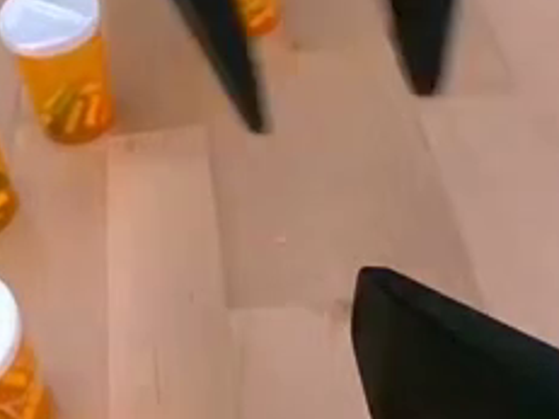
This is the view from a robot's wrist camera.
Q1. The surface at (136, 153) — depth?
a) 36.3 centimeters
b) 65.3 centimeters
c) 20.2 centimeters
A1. a)

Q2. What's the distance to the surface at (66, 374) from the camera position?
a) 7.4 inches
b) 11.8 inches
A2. b)

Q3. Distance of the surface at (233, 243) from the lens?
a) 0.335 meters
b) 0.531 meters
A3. a)

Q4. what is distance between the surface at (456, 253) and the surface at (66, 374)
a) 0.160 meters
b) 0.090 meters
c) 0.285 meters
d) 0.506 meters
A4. a)

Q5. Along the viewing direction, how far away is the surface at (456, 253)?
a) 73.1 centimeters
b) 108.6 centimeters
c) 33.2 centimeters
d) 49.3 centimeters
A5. c)

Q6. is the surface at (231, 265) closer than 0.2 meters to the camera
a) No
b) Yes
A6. a)

